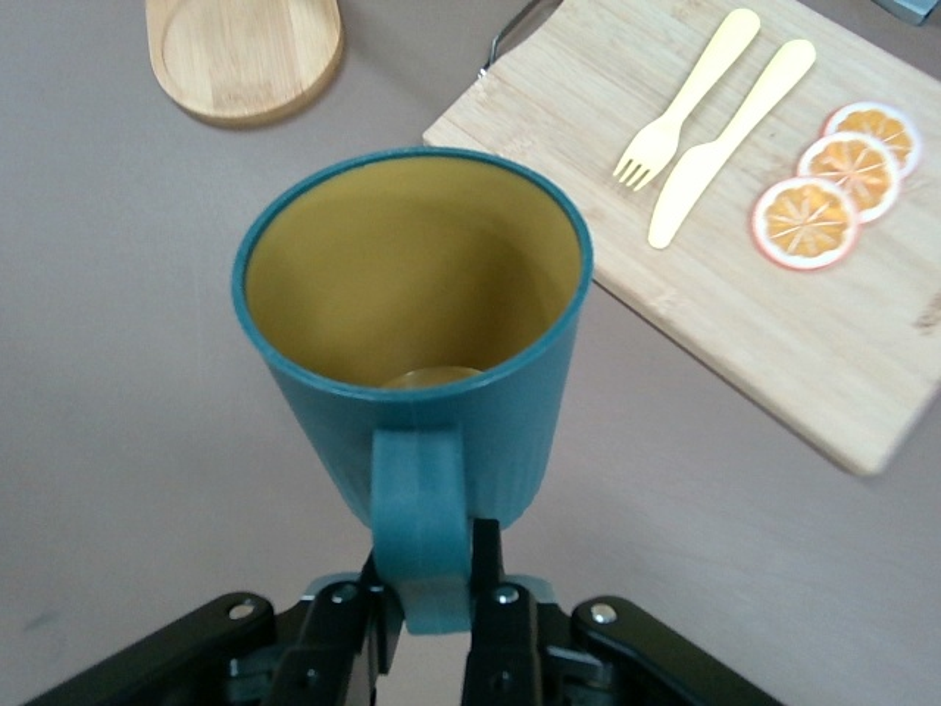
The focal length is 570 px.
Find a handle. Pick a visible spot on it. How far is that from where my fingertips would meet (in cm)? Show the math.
Where the fingertips would meet: at (439, 574), depth ≈ 16.4 cm
Handle: at (422, 500), depth ≈ 10.8 cm
Forward = object depth − fingertip depth = 10.8 − 16.4 = -5.6 cm
Right of the fingertips ≈ 0.0 cm
Down from the fingertips ≈ -3.6 cm
Distance = √(forward² + right² + down²) = √((-5.6)² + 0.0² + (-3.6)²) = 6.7 cm
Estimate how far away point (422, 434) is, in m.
0.114
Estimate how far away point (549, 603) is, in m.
0.124
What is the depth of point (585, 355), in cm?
34.1
